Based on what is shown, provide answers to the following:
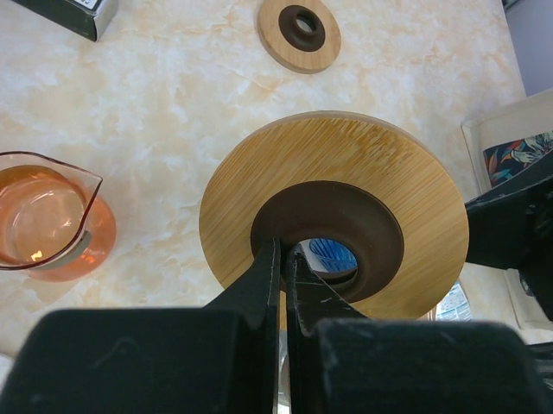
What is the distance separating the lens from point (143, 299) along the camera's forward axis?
12.97 inches

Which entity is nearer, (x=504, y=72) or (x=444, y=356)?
(x=444, y=356)

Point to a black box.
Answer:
(61, 8)

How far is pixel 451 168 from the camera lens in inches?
20.71

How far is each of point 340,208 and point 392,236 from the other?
25mm

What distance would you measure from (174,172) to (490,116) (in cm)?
47.4

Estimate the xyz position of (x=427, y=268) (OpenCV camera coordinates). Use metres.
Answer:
(0.063, 0.027, 0.146)

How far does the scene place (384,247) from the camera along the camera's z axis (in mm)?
139

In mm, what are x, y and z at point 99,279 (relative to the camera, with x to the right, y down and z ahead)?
(-172, 69, 318)

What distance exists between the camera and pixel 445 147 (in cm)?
53.0

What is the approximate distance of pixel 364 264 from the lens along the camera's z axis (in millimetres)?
142

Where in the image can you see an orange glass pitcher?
[42,220]

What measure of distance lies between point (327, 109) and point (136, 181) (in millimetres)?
261

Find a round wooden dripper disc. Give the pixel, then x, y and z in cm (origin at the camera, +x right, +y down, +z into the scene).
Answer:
(346, 164), at (2.5, -1.7, 13.1)

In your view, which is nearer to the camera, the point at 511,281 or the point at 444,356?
the point at 444,356

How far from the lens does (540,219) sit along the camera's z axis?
176 millimetres

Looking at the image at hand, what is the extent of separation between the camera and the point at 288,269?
11.4 cm

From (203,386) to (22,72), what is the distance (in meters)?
0.41

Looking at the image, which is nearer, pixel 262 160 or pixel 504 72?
pixel 262 160

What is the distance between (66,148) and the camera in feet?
1.07
